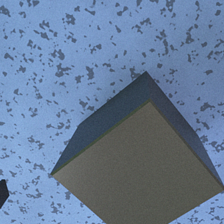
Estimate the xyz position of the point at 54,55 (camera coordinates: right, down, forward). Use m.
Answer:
(-0.035, -0.035, 0.149)

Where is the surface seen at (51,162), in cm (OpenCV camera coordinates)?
(-4.3, 3.7, 17.8)

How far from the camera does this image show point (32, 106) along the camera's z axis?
0.535 feet

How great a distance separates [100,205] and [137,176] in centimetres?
2.4

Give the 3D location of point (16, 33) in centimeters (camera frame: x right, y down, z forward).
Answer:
(-5.6, -4.7, 14.7)

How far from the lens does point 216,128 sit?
154 mm

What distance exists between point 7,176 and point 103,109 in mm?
98

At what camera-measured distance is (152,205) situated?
11.1 centimetres

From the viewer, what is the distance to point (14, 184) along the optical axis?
188mm

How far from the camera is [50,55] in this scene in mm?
149

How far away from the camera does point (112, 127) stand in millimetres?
99

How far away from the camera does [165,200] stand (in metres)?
0.109

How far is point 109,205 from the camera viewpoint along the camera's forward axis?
4.45 inches

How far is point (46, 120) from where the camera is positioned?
166 millimetres
